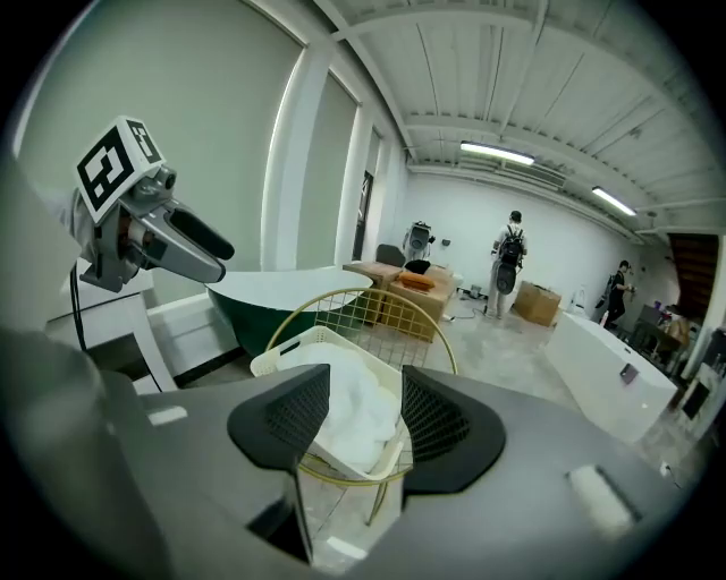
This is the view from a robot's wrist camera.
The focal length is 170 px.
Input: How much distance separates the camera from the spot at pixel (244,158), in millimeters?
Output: approximately 829 mm
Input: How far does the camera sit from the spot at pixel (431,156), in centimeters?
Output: approximately 295.4 cm
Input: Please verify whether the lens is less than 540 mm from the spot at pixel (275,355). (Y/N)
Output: Y
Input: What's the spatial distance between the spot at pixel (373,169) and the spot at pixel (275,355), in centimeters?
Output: approximately 283.1 cm
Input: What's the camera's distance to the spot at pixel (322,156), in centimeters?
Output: approximately 138.9 cm
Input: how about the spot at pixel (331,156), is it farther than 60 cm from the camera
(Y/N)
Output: Y
